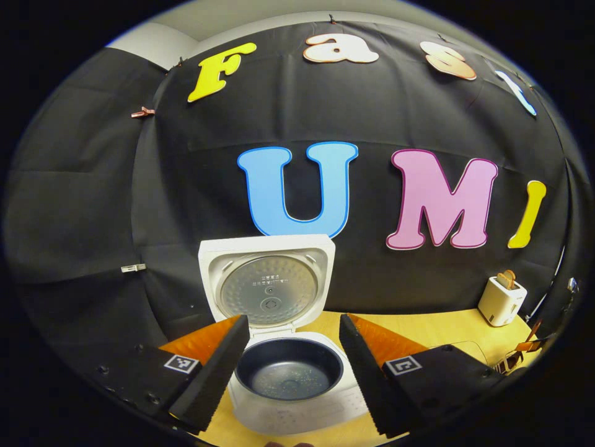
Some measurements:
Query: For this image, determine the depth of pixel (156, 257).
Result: It's 635 mm away.
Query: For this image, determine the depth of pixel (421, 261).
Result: It's 506 mm away.
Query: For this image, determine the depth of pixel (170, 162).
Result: It's 624 mm away.
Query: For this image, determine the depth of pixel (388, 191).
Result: It's 465 mm away.
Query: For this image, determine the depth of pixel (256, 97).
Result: It's 481 mm away.
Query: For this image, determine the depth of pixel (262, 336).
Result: It's 374 mm away.
